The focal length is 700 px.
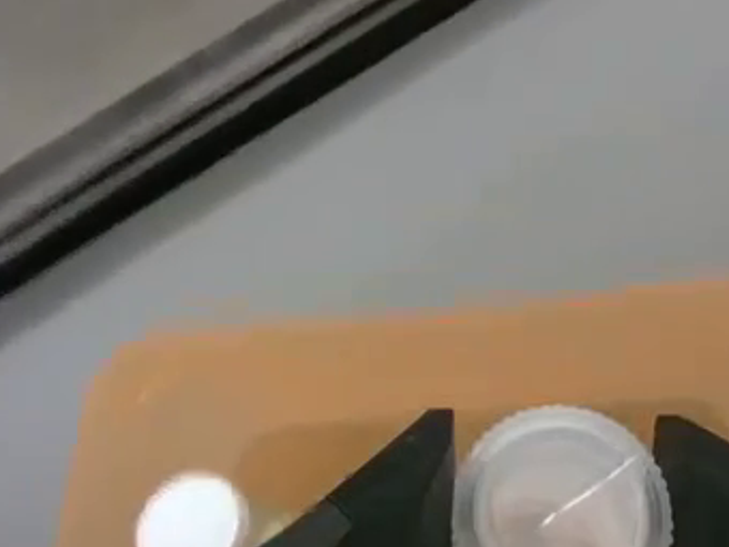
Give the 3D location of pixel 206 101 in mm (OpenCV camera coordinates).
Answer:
(-64, -72, 315)

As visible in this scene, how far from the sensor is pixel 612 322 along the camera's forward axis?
233mm

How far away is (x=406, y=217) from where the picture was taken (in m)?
0.278

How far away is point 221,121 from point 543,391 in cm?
17.7

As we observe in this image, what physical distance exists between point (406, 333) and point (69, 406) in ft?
0.431

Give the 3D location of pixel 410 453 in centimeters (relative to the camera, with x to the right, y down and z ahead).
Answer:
(0.6, 2.3, 8.8)

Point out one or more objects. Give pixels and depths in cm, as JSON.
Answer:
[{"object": "small white medicine bottle", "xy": [554, 537], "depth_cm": 9.4}]

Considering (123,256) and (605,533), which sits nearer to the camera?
(605,533)

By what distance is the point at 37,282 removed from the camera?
1.038ft

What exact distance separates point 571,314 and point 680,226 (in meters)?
0.054

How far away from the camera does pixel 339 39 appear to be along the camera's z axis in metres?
0.315

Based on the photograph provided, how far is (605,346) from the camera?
22.9cm

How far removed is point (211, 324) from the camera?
28.1cm

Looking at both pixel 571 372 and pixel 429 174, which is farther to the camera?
pixel 429 174

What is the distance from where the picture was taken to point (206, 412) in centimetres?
26.4

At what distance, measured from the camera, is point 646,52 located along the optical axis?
282 mm

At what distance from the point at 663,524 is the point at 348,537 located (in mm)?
48

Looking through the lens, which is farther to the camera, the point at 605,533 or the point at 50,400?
the point at 50,400
